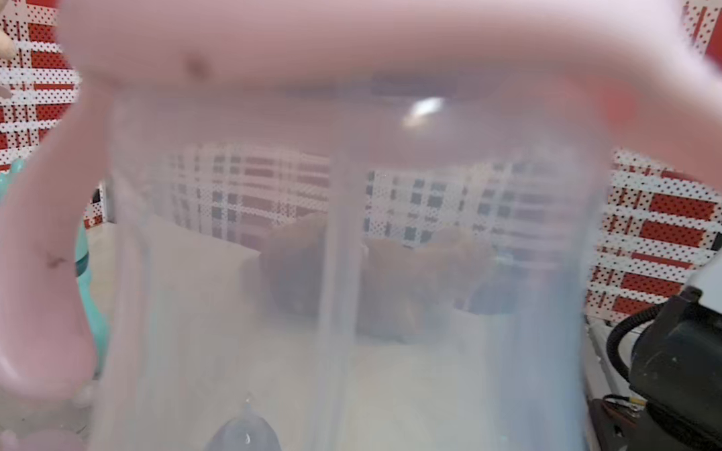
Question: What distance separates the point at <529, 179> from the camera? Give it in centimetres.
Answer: 10.1 cm

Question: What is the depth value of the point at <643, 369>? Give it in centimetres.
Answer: 32.1 cm

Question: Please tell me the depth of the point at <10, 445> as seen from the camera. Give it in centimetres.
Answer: 24.2 cm

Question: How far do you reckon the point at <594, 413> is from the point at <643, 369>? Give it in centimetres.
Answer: 13.8 cm

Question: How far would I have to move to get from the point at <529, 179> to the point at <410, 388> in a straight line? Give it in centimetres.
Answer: 4.8 cm

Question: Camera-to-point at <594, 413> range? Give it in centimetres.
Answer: 43.4 cm

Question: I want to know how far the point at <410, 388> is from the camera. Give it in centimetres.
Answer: 9.5 cm

